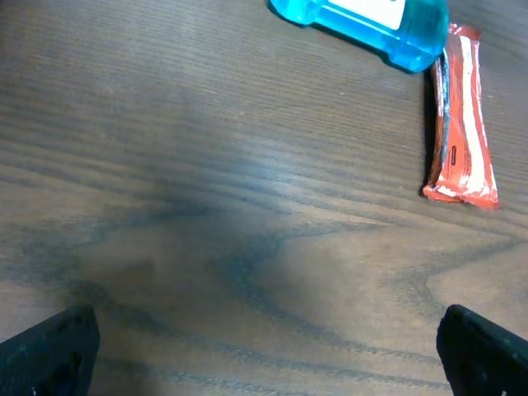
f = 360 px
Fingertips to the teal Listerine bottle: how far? Looks like 9.4 inches.
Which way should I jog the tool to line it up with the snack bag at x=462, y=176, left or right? Right for the snack bag.
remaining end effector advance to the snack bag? 5.8 inches or so.
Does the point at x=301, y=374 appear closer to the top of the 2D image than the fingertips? No.
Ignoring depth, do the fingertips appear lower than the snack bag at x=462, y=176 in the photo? Yes.
